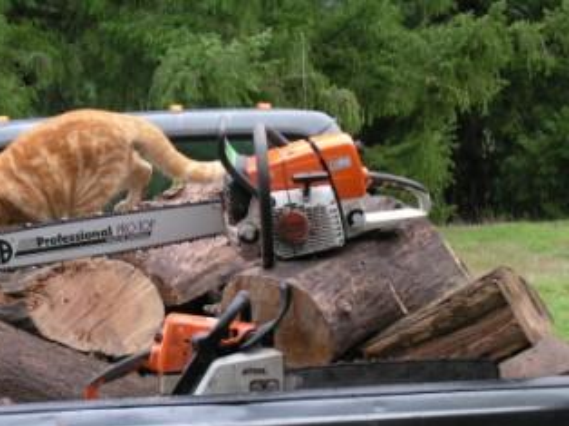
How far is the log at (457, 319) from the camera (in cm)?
422.5
